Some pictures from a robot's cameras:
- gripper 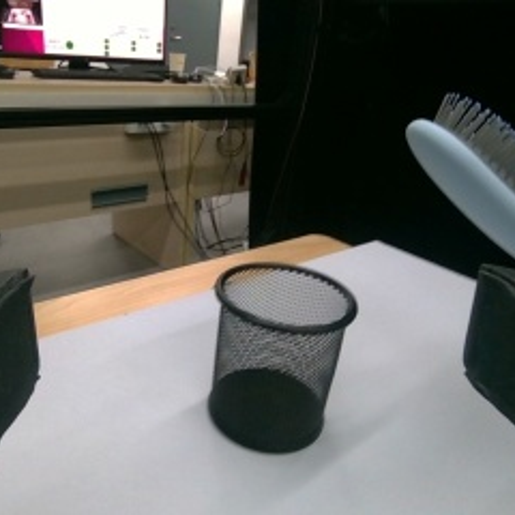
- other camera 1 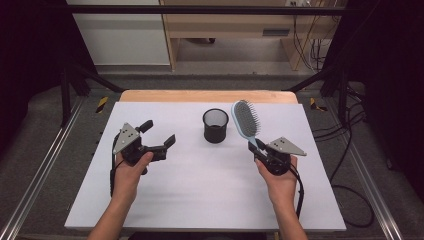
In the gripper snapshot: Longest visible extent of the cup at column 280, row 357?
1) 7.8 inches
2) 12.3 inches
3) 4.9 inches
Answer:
3
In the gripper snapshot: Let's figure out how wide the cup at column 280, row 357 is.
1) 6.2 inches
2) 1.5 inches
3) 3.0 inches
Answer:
3
